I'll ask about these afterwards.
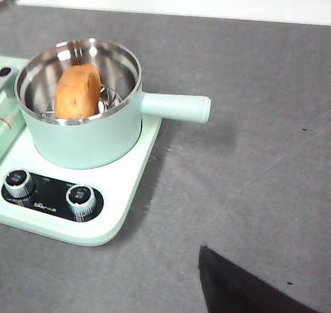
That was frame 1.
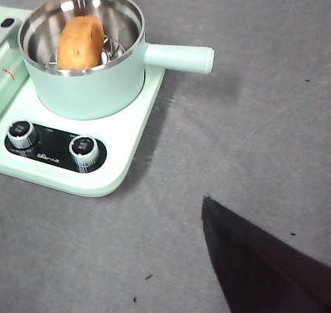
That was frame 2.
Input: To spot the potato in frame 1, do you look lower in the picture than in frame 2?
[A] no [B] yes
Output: [B]
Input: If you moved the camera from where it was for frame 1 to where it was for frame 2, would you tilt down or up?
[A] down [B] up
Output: [A]
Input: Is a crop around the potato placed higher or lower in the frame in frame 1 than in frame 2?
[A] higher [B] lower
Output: [B]
